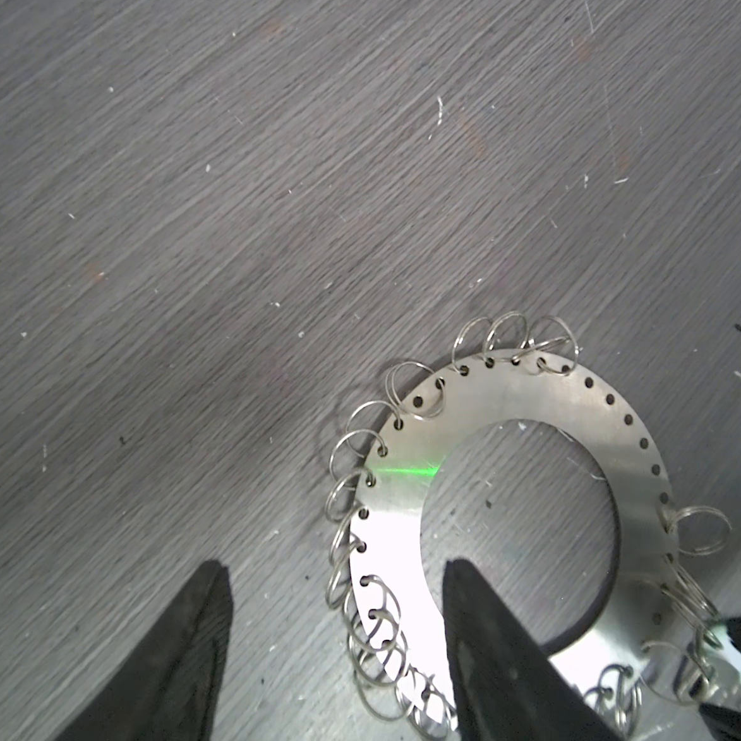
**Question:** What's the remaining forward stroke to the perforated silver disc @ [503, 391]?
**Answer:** 87mm

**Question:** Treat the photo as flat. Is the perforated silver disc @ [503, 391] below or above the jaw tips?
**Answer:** above

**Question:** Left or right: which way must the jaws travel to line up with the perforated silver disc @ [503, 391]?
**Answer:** right

